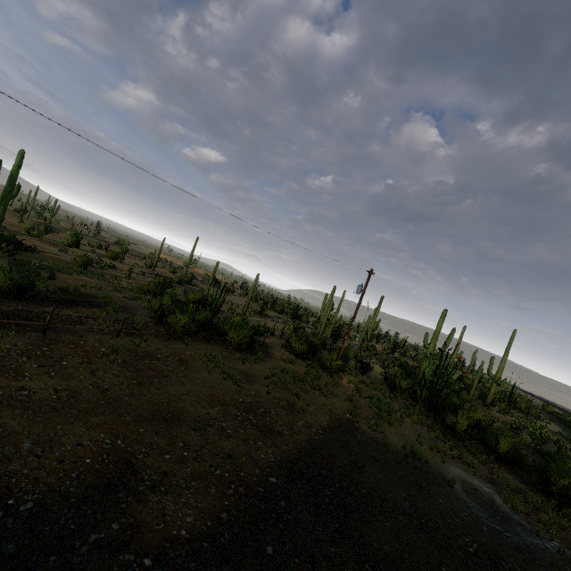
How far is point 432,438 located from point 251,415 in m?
11.0

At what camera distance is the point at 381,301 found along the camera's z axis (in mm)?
48031

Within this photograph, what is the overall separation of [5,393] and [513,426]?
34.8 m

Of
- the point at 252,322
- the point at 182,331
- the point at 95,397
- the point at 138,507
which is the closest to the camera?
the point at 138,507

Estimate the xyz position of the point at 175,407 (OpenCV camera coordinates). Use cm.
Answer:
(-331, 366, 857)

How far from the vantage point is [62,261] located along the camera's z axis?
99.0 ft

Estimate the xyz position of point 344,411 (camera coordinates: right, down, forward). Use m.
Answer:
(2.84, 6.04, 13.66)

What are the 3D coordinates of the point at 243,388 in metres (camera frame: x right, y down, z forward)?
(-1.78, 4.32, 11.96)

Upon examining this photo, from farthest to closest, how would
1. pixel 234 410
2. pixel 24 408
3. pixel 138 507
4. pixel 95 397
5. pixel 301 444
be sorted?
pixel 234 410
pixel 301 444
pixel 95 397
pixel 24 408
pixel 138 507

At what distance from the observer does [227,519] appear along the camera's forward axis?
525 centimetres

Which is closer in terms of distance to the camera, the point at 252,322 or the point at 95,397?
the point at 95,397

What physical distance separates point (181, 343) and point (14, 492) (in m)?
9.98

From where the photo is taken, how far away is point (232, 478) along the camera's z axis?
639 centimetres

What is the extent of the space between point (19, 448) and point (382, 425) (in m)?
13.9

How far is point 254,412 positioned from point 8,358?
7.41 meters

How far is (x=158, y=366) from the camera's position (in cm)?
1091

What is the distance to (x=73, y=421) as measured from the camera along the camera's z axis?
628cm

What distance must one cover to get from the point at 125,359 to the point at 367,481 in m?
8.85

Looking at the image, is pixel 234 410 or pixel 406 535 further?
pixel 234 410

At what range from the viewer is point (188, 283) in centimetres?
5375

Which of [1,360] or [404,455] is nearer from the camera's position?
[1,360]

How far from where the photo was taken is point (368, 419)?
46.8 ft

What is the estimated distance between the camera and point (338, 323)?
33625mm
